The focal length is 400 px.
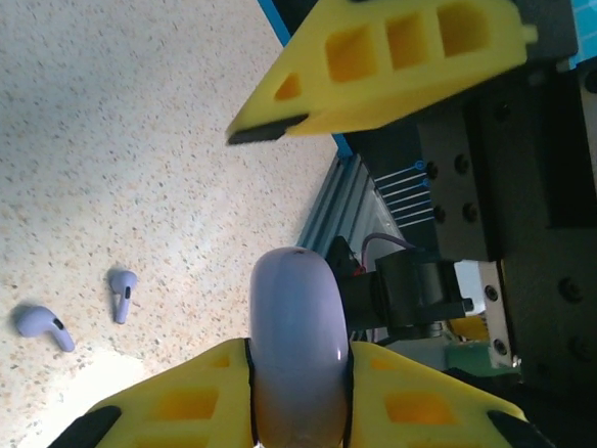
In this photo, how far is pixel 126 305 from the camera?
0.815 ft

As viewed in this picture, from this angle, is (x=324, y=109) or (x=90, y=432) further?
(x=324, y=109)

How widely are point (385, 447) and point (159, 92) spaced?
13.22 inches

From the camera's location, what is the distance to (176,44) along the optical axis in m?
0.368

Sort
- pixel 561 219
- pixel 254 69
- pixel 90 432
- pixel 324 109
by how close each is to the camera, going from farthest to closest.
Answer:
pixel 254 69 > pixel 561 219 > pixel 324 109 > pixel 90 432

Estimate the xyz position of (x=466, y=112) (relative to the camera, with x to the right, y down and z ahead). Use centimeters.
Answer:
(5.3, -3.5, 12.4)

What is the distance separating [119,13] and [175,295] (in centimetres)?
23.2

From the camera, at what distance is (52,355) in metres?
0.216

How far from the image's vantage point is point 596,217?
0.354 ft

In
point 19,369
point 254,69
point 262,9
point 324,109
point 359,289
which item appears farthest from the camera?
point 262,9

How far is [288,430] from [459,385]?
33 mm

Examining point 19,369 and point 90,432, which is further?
point 19,369

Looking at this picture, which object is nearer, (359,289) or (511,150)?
(511,150)

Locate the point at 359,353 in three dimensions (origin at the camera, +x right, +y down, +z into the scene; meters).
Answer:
(0.013, 0.027, 0.084)

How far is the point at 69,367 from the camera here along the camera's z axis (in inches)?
8.71

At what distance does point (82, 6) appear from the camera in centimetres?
29.0

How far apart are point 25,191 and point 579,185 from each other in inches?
10.30

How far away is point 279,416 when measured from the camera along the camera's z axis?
0.077m

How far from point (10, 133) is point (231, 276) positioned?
0.629 ft

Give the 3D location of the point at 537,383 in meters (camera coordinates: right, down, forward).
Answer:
(0.074, 0.049, 0.123)

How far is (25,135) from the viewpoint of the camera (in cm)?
23.3

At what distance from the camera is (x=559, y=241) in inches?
4.20

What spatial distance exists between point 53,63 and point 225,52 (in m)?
0.208
